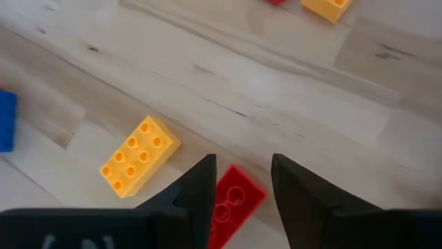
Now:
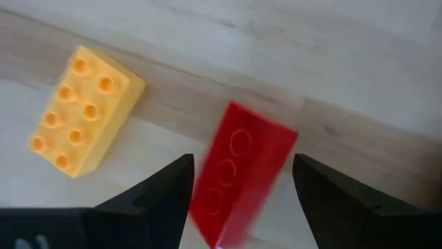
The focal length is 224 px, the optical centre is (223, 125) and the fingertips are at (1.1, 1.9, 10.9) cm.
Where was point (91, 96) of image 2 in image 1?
[146, 147]
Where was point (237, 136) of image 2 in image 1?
[232, 191]
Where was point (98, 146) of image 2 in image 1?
[141, 180]
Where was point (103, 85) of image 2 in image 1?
[155, 142]
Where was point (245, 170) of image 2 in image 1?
[235, 215]
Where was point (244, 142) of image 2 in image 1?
[237, 195]
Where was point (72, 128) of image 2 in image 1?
[130, 165]
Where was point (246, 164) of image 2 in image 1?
[237, 211]
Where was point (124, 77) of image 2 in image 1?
[169, 139]
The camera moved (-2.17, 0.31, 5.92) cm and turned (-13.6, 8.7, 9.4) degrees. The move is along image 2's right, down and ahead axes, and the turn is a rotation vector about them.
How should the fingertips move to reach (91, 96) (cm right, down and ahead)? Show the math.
Same point in image 1: (146, 147)
Lens distortion: small, but the parallax is too slight for a reliable depth
Estimated depth ≈ 12.0 cm
Right of the camera = (x − centre x) × depth / focal length = (91 − 223) × 12.0 / 224 = -7.1 cm
Down from the camera = (y − centre y) × depth / focal length = (96 − 125) × 12.0 / 224 = -1.6 cm
Offset = (right, down, depth) − fingertips = (-7.1, -1.6, 12.0) − (1.1, 1.9, 10.9) = (-8.2, -3.5, 1.1) cm
Between the fingers? no
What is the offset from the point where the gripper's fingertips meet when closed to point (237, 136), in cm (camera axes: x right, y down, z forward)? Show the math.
Same point in image 1: (232, 191)
Lens distortion: small
Corrected for the turn = (232, 191) rotated by (13.6, -8.7, -9.4) degrees = (204, 137)
Disparity in x = 204 − 237 = -33 px
Pixels from centre = 204 − 223 = -19 px
Depth = (focal length × move right − pixels from centre × move ahead) / disparity = (224 × (-2.17) − (-19) × 5.92) / (-33) = (-486.08 − (-112.48)) / (-33) = -373.6 / (-33) = 11.3 cm
Right of the camera = (x − centre x) × depth / focal length = (237 − 223) × 11.3 / 224 = 0.7 cm
Down from the camera = (y − centre y) × depth / focal length = (136 − 125) × 11.3 / 224 = 0.6 cm
Offset = (right, down, depth) − fingertips = (0.7, 0.6, 11.3) − (1.1, 1.9, 10.9) = (-0.4, -1.3, 0.4) cm
Between the fingers? maybe
